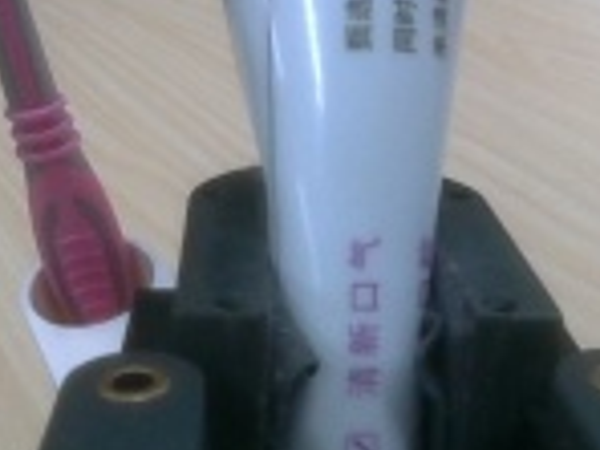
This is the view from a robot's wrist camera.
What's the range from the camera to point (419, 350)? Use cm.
Roughly 8.6 cm.
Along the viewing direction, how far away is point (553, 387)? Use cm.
Roughly 7.3 cm from the viewpoint.
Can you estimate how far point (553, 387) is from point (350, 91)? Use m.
Straight line: 0.031 m.
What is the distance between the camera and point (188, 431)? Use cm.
The camera is 6.3 cm from point (188, 431).
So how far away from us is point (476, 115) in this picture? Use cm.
33.4 cm.
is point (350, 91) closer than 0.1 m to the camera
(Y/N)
Y.
